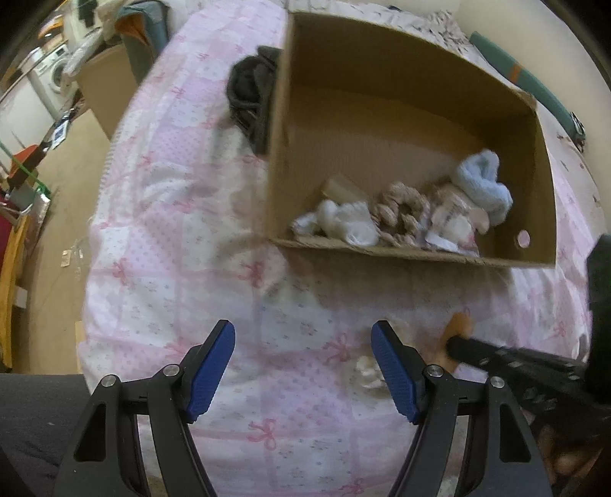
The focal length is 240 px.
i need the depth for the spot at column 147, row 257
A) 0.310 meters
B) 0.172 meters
B
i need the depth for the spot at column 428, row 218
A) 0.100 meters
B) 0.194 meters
B
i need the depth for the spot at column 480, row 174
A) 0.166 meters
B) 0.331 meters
A
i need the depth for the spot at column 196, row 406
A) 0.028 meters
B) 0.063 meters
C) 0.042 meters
B
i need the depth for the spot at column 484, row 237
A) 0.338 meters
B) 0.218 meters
B
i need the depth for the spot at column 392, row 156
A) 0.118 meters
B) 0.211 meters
B
